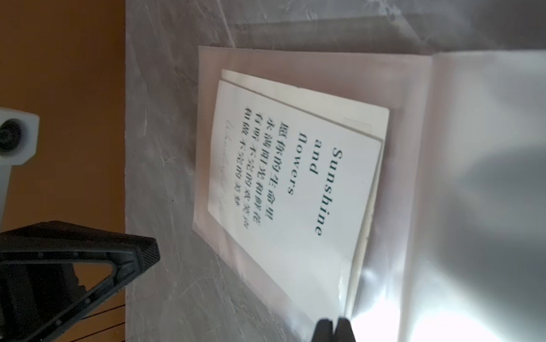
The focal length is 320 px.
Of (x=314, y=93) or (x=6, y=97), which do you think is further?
(x=6, y=97)

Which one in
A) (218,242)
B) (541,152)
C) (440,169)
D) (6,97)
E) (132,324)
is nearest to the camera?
(541,152)

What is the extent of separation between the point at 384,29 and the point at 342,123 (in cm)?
4.6

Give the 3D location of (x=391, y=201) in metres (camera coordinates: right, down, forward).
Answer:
(0.047, 0.011, 0.120)

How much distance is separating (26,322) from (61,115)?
40.0cm

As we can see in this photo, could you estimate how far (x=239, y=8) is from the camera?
24.2 centimetres

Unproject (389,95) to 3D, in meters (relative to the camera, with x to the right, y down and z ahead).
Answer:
(0.046, -0.028, 0.118)

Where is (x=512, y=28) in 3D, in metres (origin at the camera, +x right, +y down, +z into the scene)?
(0.081, -0.045, 0.093)

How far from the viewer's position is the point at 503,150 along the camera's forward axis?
0.264 feet

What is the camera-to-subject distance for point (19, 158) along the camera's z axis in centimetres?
23.0

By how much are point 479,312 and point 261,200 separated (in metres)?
0.126

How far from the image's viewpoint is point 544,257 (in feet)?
0.248

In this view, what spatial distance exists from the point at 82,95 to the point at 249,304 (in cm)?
43.4

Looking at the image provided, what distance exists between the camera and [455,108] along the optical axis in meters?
0.091

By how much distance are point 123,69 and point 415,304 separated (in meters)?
0.565

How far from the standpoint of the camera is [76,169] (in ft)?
1.837

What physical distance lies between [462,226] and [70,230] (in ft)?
0.761

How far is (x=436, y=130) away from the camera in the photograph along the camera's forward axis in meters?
0.097

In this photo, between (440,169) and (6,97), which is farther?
(6,97)

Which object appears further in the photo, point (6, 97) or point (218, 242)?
point (6, 97)

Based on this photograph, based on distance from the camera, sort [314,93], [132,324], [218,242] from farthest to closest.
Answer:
[132,324], [218,242], [314,93]

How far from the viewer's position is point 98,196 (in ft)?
1.921

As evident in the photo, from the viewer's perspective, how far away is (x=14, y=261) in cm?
19.8
